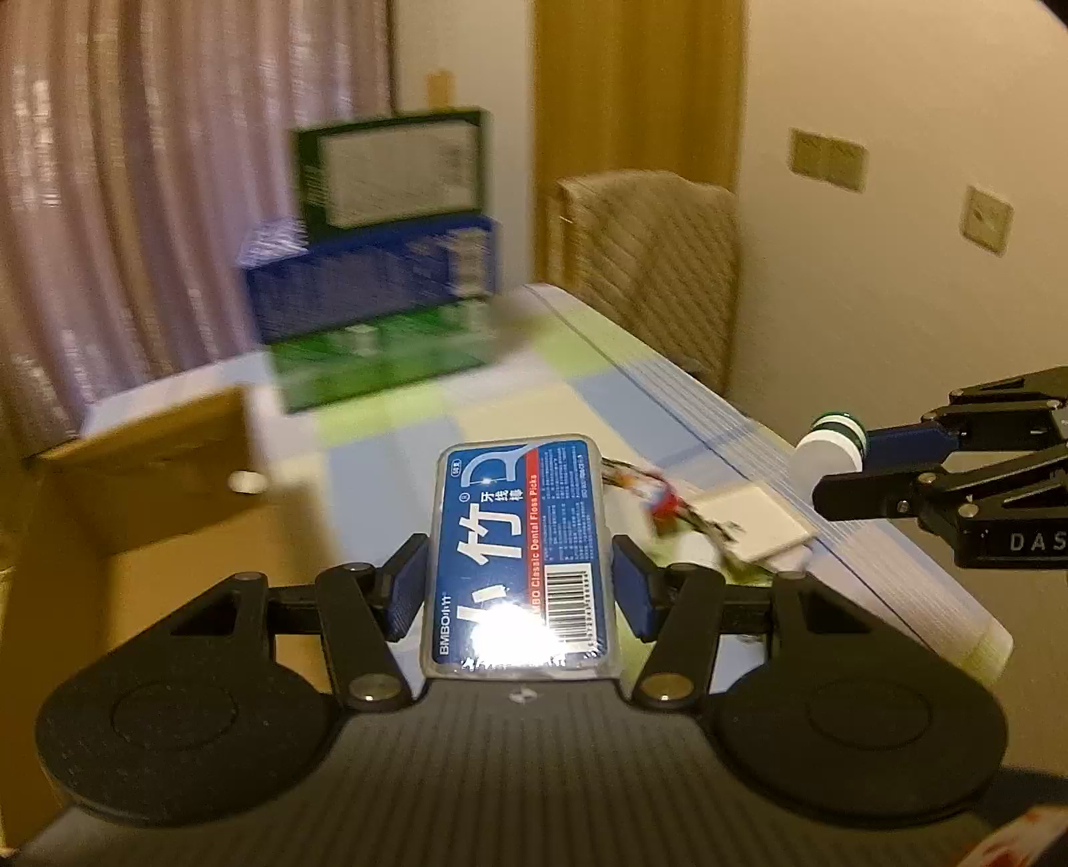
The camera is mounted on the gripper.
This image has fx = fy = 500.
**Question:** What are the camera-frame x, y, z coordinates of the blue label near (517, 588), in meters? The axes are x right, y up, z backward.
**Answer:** (-0.001, -0.043, -0.123)

